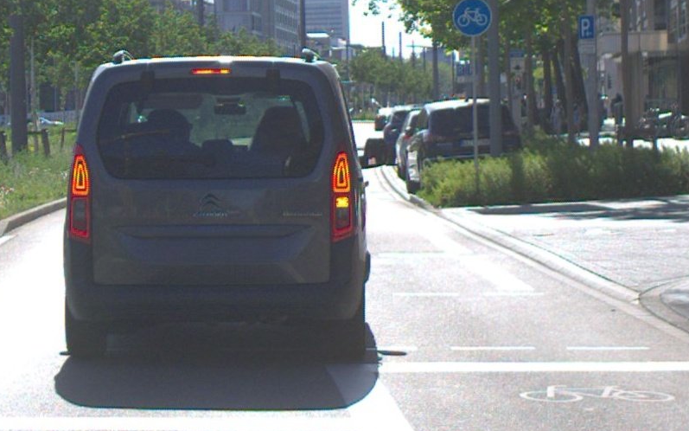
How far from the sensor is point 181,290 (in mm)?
16767

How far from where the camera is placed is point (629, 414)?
14716 mm

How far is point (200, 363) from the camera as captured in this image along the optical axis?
1740cm

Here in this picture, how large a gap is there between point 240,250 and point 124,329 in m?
0.90

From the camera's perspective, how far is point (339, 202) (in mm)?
16760

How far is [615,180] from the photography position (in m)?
45.6

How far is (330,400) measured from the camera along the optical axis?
1534cm

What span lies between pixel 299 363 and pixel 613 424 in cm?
333

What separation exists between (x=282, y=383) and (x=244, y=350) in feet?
7.25

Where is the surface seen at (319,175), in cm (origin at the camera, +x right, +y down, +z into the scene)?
(-14, -23, 1683)

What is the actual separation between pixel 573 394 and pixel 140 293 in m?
2.64

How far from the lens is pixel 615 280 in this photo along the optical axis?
25.1 meters

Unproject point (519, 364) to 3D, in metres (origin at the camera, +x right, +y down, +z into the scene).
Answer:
(1.02, 0.87, 17.47)

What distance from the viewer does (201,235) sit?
54.8ft

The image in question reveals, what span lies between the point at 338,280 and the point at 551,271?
986cm

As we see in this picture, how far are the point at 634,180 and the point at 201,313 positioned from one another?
29.4 meters

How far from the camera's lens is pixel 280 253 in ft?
54.6

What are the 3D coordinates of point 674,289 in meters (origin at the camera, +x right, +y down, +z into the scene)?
(2.62, 0.59, 23.80)
